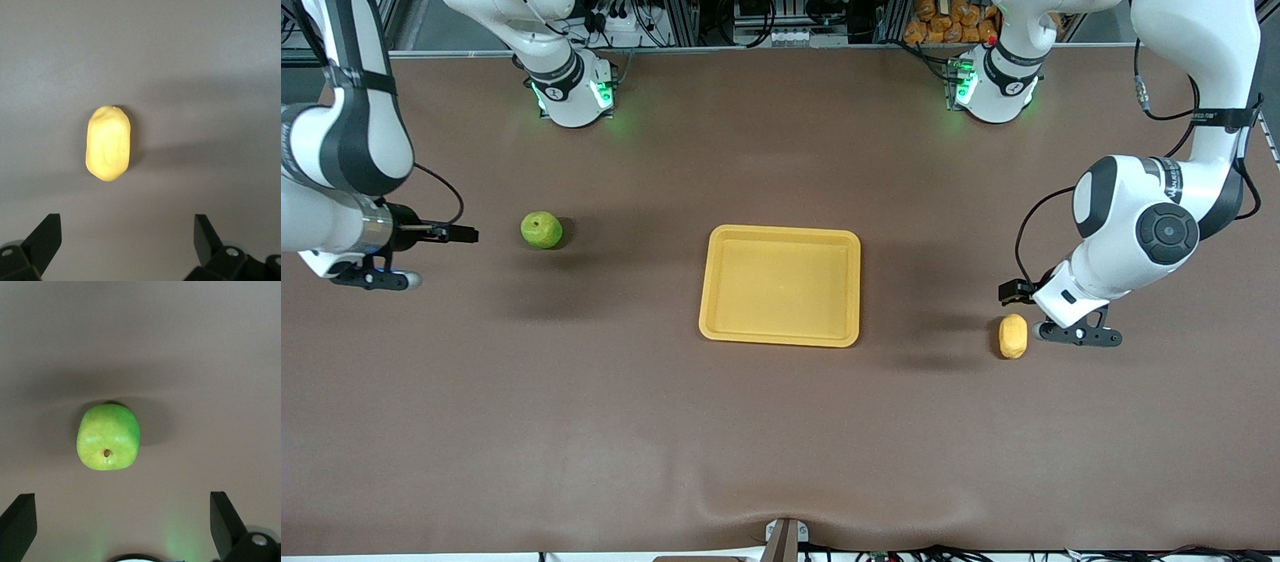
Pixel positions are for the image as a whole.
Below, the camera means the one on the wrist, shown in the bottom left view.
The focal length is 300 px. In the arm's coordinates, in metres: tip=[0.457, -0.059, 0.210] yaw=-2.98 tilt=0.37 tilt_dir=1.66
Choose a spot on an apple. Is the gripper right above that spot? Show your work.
Apple: at (108, 437)
Where the gripper would land: (136, 354)
Offset right in the picture ~ -0.031 m
Offset up in the picture ~ -0.076 m
Picture right, in the arm's axes = (cos(yaw), sin(yaw)) = (cos(-2.98), sin(-2.98)) = (-0.987, -0.161)
Picture up, in the arm's axes = (-sin(yaw), cos(yaw)) = (0.161, -0.987)
Move = offset right * picture right + offset up * picture up = -0.031 * (-0.987, -0.161) + (-0.076) * (0.161, -0.987) = (0.018, 0.080) m
Target = tip + move = (0.457, -0.059) + (0.018, 0.080) = (0.475, 0.021) m
Length of the move = sqrt(0.018**2 + 0.080**2) = 0.082 m
Lined up (within 0.02 m)? 0.082 >= 0.02, so no
